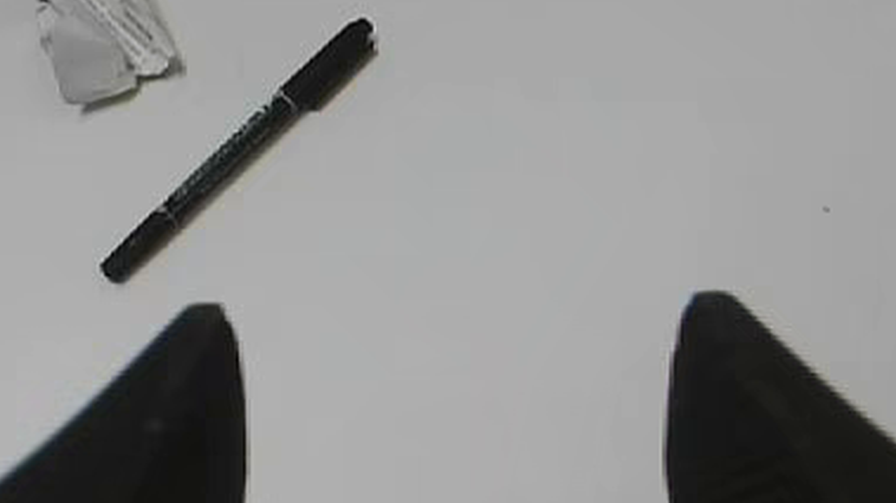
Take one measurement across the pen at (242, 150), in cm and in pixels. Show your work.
Actual size ~ 13.4 cm
Endpoints: (107, 277), (371, 31)
Size in the image = sqrt((371 - 107)**2 + (277 - 31)**2) = 361 px
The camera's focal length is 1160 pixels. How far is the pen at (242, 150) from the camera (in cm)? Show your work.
Depth = focal length * actual size / size in the image = 1160 * 13.4 / 361 = 43.1 cm
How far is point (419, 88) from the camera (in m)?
0.439
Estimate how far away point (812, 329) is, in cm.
37.8
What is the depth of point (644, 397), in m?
0.363
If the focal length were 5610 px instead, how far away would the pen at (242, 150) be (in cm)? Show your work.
Depth = focal length * actual size / size in the image = 5610 * 13.4 / 361 = 208.2 cm
